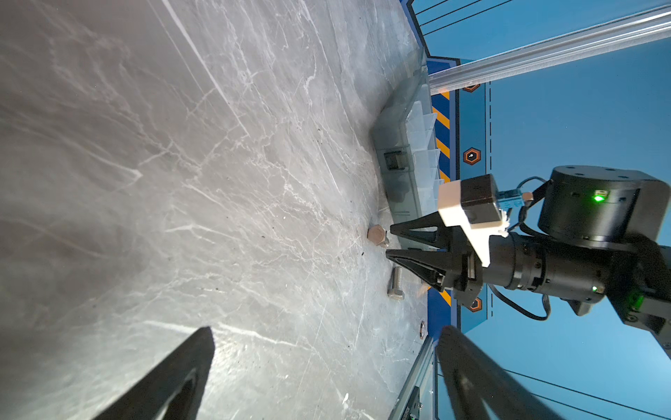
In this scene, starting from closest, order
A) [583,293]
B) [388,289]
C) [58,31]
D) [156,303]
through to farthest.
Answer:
[58,31] < [156,303] < [583,293] < [388,289]

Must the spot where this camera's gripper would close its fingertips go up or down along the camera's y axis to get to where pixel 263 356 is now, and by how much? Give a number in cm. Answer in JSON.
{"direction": "down", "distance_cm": 5.3}

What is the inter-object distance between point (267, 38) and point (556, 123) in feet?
2.416

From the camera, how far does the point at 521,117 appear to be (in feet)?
2.022

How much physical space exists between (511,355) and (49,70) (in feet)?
2.995

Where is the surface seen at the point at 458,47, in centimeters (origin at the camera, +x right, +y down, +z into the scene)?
(33.2, -37.3, 59.2)

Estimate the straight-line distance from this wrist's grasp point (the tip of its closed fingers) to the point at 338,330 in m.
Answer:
0.186

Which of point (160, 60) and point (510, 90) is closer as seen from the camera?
point (160, 60)

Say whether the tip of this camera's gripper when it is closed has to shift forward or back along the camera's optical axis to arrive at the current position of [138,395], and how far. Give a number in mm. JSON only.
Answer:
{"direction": "back", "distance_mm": 32}

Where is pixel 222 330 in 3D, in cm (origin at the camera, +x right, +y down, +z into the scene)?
(-6.5, 7.3, 14.7)

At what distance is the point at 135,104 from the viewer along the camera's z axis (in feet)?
0.363

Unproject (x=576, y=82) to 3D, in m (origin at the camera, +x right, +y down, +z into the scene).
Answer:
(0.597, -0.274, 0.562)

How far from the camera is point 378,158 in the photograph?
347mm

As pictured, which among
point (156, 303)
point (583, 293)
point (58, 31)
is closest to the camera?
point (58, 31)

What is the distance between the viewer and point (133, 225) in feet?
0.361

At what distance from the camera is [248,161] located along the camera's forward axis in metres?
0.163

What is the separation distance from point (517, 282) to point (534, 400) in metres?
0.239

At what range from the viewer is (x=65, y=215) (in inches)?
3.62

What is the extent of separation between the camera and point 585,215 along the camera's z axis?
212 mm

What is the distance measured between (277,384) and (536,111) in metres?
0.794

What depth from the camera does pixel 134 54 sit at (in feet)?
0.361

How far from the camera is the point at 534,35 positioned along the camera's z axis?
0.547 meters

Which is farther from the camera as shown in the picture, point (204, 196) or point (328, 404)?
point (328, 404)

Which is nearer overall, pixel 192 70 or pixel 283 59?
pixel 192 70

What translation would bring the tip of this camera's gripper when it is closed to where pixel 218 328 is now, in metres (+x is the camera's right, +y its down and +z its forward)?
(-0.066, 0.020, 0.050)

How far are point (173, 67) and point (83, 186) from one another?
0.228ft

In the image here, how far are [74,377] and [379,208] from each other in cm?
32.9
